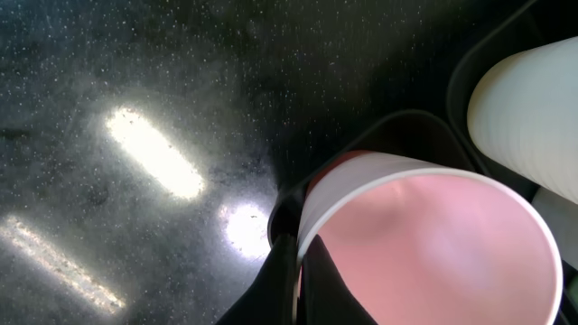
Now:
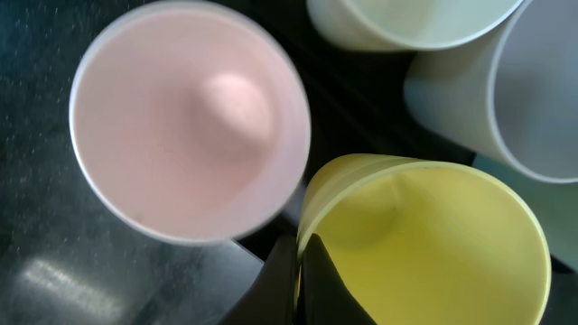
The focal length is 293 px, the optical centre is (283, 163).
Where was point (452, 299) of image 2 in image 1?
out of view
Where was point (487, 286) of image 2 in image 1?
out of view
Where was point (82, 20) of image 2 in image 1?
[229, 73]
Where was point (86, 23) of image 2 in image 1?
[232, 76]
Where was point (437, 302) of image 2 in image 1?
out of view
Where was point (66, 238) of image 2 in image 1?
[150, 290]
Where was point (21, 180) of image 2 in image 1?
[119, 225]
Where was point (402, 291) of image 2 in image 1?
out of view
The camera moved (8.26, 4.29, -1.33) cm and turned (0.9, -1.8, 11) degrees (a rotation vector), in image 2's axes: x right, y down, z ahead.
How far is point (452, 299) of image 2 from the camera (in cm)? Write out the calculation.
In image 1: out of view, so can't triangulate
Estimated depth ≈ 12.0 cm
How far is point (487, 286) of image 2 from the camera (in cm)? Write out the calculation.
In image 1: out of view, so can't triangulate
Estimated depth ≈ 11.4 cm
